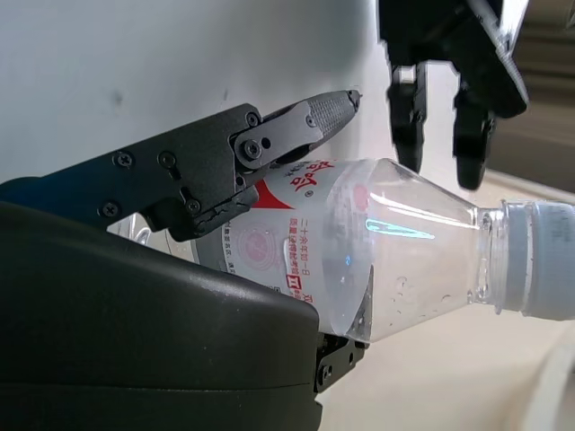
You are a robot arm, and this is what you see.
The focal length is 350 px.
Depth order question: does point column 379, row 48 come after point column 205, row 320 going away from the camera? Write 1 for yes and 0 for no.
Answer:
1
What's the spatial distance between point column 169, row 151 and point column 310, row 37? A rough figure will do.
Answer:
7 inches
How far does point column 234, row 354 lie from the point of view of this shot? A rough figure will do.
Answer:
3 inches
